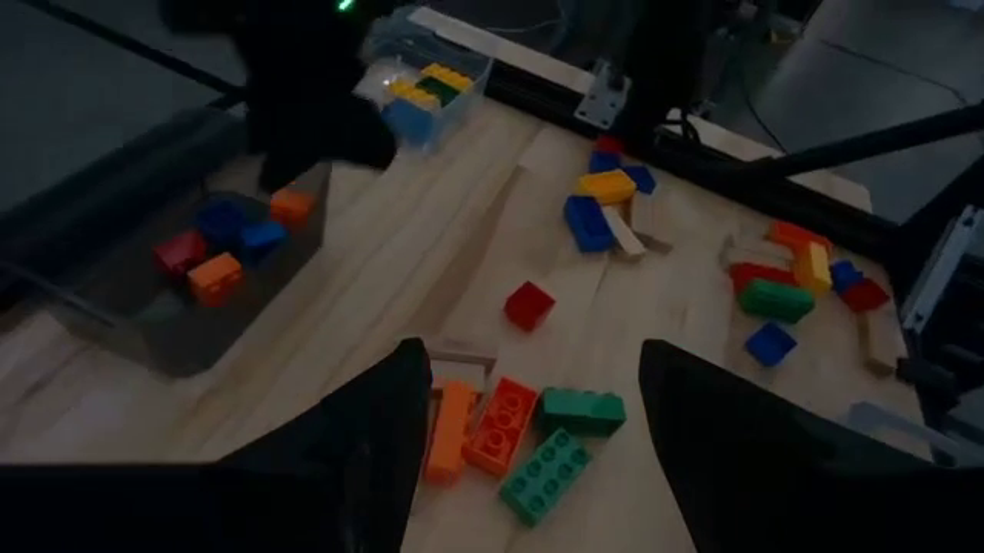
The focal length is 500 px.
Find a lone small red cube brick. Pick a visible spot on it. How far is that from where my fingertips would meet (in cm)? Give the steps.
Where the fingertips would meet: pixel (541, 368), depth ≈ 11.0 cm
Lone small red cube brick: pixel (529, 301), depth ≈ 43.2 cm
Forward = object depth − fingertip depth = 43.2 − 11.0 = 32.2 cm
Right of the fingertips ≈ 2.0 cm
Down from the fingertips ≈ -0.1 cm
Distance = √(forward² + right² + down²) = √(32.2² + 2.0² + (-0.1)²) = 32.3 cm
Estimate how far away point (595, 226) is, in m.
0.52
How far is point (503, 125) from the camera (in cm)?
64.4
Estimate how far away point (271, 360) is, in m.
0.37
